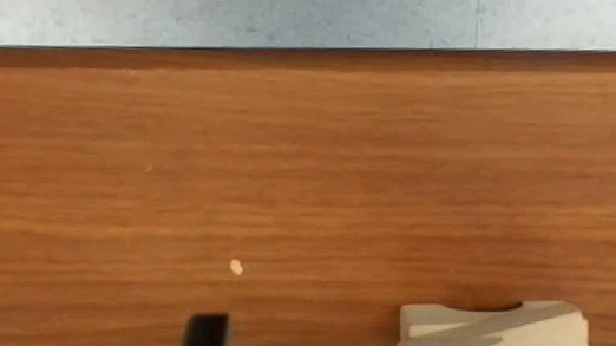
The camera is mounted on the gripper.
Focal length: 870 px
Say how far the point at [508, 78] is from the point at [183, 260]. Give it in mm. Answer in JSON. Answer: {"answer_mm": 139}
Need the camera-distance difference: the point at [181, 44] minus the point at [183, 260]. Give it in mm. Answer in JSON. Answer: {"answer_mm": 741}
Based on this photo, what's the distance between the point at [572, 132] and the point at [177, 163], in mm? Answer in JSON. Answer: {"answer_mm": 147}
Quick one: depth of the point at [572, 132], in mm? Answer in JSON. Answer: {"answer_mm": 322}
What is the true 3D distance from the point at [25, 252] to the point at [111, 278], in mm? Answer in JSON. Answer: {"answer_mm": 34}
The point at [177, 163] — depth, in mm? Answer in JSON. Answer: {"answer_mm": 325}
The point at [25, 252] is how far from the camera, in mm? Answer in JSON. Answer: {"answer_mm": 333}
